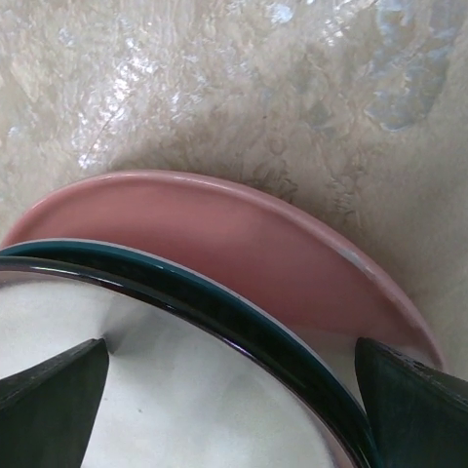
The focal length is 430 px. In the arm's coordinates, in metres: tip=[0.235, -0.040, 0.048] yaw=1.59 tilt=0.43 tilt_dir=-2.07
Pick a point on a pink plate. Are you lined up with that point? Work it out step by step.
Pink plate: at (194, 218)
Where the gripper would land: (227, 343)
Gap right in the image ≈ -0.019 m
Gap up in the image ≈ 0.035 m
Image right, in the arm's axes = (cos(yaw), sin(yaw)) = (cos(1.59), sin(1.59)) = (-0.019, 1.000)
Image up, in the arm's axes = (-sin(yaw), cos(yaw)) = (-1.000, -0.019)
Move = gap right × image right + gap up × image up = -0.019 × (-0.019, 1.000) + 0.035 × (-1.000, -0.019) = (-0.035, -0.020) m
Goal = tip + move = (0.235, -0.040) + (-0.035, -0.020) = (0.200, -0.060) m
Length of the move = √((-0.035)² + (-0.020)²) = 0.040 m
Lined up (within 0.02 m)? 0.040 ≥ 0.02, so no
